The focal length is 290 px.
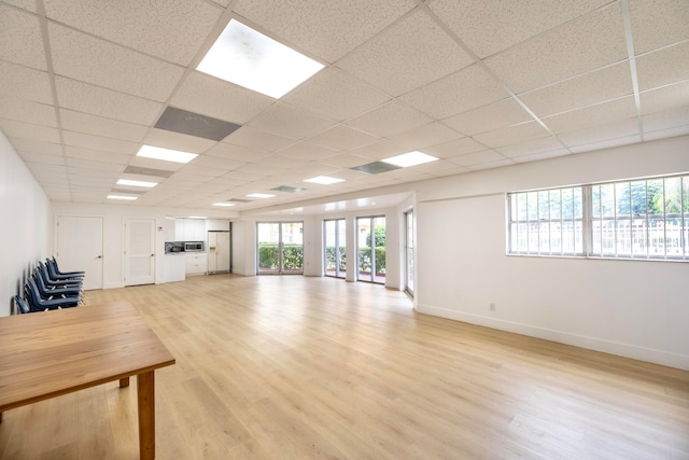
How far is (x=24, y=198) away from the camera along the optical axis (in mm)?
4340

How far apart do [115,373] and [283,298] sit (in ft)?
18.6

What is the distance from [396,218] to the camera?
8742 millimetres

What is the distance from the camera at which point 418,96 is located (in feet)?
7.68

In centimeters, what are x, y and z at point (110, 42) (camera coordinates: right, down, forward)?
(-135, -108, 165)

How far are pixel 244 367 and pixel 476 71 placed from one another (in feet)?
12.2

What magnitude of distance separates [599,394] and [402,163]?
3522 millimetres

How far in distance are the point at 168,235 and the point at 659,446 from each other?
40.7ft

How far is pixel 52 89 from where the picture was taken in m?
2.17

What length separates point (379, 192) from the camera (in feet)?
21.7

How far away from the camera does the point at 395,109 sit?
2.58 meters

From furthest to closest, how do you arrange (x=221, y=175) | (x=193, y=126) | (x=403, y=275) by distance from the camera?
(x=403, y=275)
(x=221, y=175)
(x=193, y=126)

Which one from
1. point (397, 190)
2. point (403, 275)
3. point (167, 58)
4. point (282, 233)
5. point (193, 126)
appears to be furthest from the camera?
point (282, 233)

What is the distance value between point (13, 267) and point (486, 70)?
604 cm

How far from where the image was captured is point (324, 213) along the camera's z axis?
36.4ft

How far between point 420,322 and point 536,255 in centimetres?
217

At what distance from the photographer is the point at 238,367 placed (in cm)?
338

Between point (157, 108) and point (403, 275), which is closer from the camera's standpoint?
point (157, 108)

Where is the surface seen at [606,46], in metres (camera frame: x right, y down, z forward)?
(1.60, -1.12, 1.75)

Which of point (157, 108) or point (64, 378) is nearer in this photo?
point (64, 378)

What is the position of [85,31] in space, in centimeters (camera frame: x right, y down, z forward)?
(-142, -109, 157)

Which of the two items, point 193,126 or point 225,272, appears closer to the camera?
point 193,126

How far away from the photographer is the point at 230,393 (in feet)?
9.21
